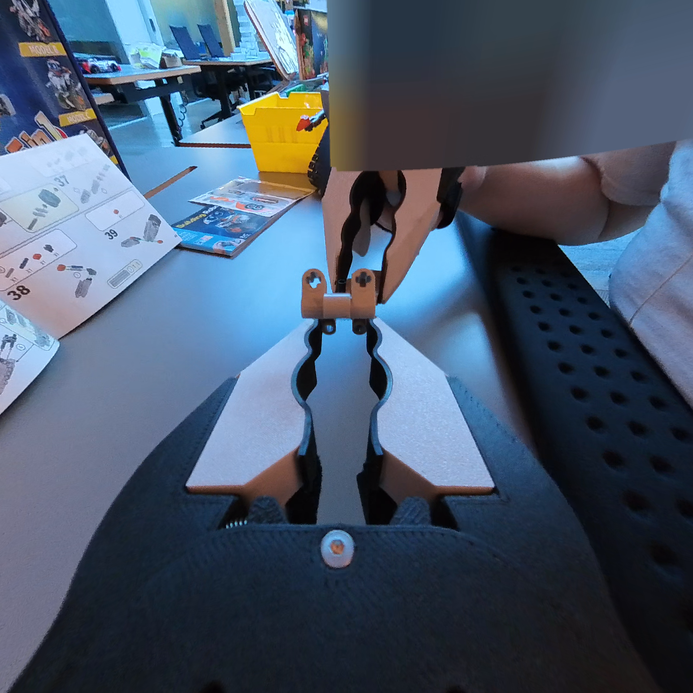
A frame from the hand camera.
real distance the point at x=353, y=216 to the point at x=466, y=405	5.4 inches
closer to camera (the point at x=93, y=322 vs the point at x=467, y=649)	The point at x=467, y=649
closer: the point at x=12, y=452 or the point at x=60, y=344	The point at x=12, y=452
closest to lens, the point at x=353, y=216 or the point at x=246, y=348	The point at x=353, y=216
range to the point at x=466, y=405	3.3 inches
spatial distance the point at x=467, y=649 to the point at x=60, y=344	13.4 inches
real distance the point at x=12, y=452 to the point at x=93, y=322	5.0 inches
